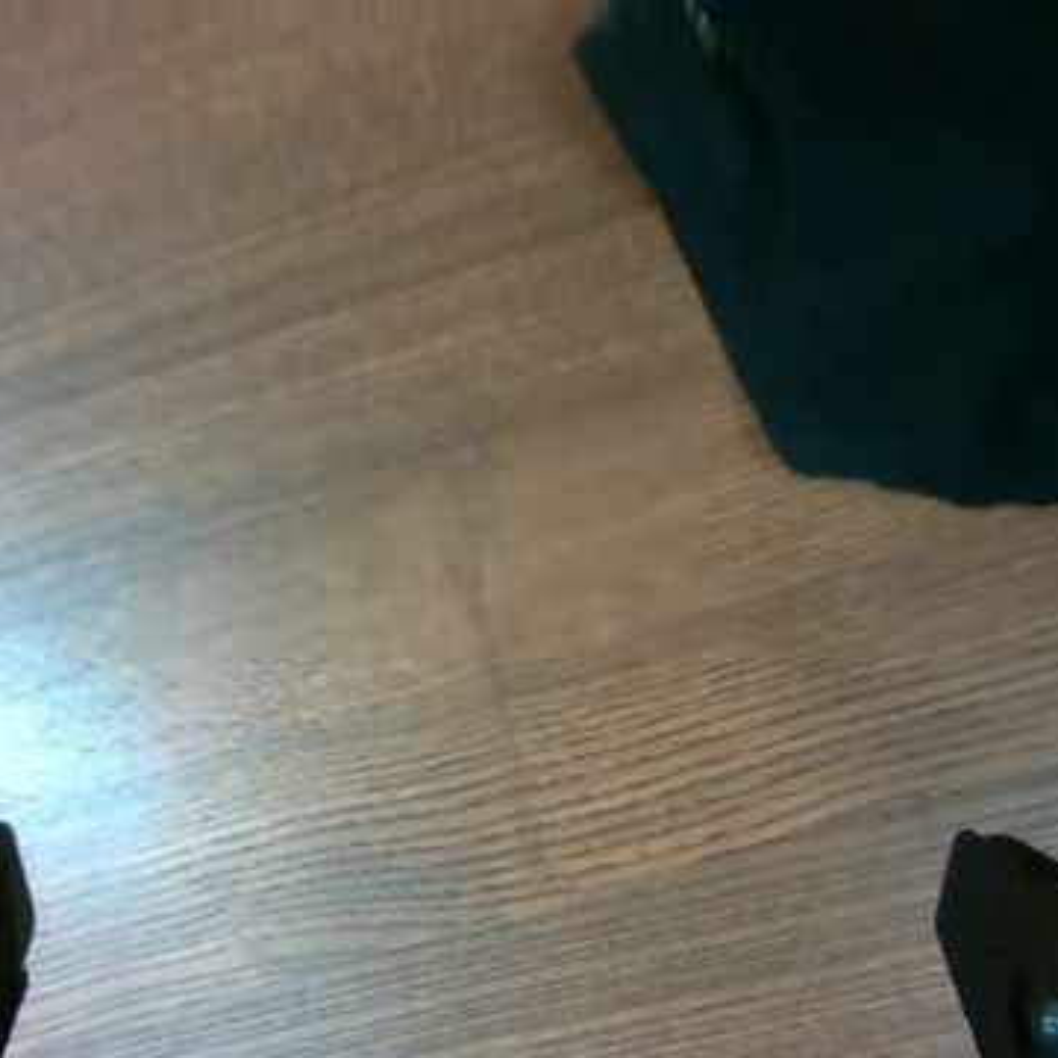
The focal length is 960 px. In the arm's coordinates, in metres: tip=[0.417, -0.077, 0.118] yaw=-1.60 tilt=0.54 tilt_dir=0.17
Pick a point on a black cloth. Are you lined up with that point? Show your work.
Black cloth: at (1015, 195)
Spot straight below the gripper: (573, 736)
Offset right in the image ~ 0.092 m
Offset up in the image ~ 0.112 m
Image right, in the arm's axes = (cos(yaw), sin(yaw)) = (cos(-1.60), sin(-1.60)) = (-0.029, -1.000)
Image up, in the arm's axes = (-sin(yaw), cos(yaw)) = (1.000, -0.029)
Move = offset right * image right + offset up * image up = 0.092 * (-0.029, -1.000) + 0.112 * (1.000, -0.029) = (0.109, -0.095) m
Target = tip + move = (0.417, -0.077) + (0.109, -0.095) = (0.526, -0.172) m
Distance to move = sqrt(0.109**2 + (-0.095)**2) = 0.145 m
Lined up (within 0.02 m)? 0.145 >= 0.02, so no
